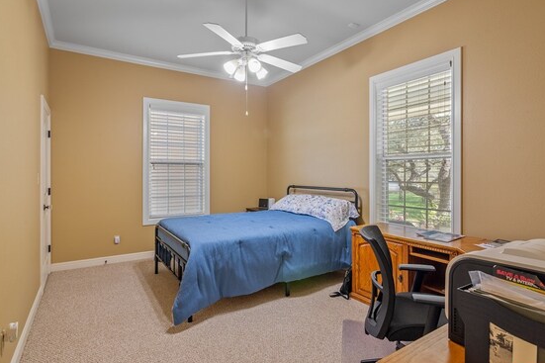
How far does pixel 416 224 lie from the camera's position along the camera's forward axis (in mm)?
3278

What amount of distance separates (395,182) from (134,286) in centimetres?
325

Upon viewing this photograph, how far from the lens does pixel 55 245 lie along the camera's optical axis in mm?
4143

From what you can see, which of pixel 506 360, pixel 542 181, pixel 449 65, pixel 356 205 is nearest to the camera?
pixel 506 360

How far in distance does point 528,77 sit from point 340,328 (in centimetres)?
252

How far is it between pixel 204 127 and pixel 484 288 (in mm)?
4884

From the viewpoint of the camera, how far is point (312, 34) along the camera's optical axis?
3.81 meters

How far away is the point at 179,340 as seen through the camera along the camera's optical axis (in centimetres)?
246

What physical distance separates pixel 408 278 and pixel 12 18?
3.55 meters

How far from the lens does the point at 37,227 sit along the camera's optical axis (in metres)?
3.09

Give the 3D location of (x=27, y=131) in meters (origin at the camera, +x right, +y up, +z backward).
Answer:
(-1.98, 0.41, -2.55)

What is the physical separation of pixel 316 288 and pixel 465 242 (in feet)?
5.46

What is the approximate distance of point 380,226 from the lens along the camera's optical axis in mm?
3326

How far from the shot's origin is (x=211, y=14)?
11.0 feet

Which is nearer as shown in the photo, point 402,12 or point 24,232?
point 24,232

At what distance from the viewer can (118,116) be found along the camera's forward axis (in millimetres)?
4552

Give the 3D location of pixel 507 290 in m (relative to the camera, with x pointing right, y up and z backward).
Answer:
(0.58, -0.27, -0.75)

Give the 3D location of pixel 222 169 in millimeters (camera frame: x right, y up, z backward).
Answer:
(-873, 203, -5410)

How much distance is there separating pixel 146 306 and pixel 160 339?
72 centimetres

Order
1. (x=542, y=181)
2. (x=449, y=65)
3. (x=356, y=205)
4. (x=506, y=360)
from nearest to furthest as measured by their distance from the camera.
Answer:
(x=506, y=360) < (x=542, y=181) < (x=449, y=65) < (x=356, y=205)

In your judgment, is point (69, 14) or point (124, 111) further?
point (124, 111)

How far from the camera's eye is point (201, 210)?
5.26 meters

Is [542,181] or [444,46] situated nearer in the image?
[542,181]
